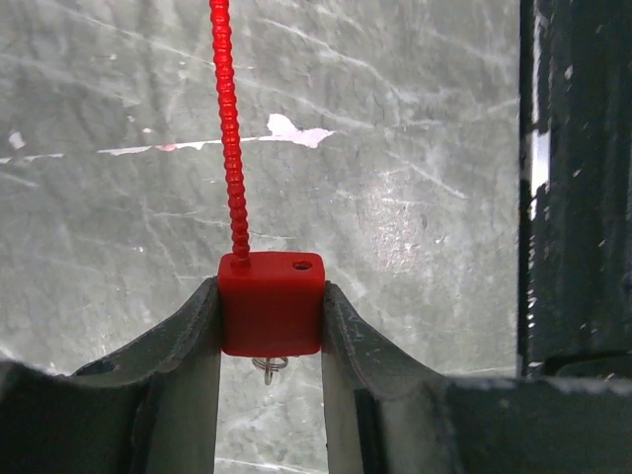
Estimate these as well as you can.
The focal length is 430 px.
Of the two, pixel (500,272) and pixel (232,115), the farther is pixel (500,272).
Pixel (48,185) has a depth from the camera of 200 millimetres.
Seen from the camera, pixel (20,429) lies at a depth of 38 millimetres.
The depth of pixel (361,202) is 227 millimetres.
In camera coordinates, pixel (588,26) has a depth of 231 millimetres.
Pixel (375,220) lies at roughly 230 millimetres from the camera.
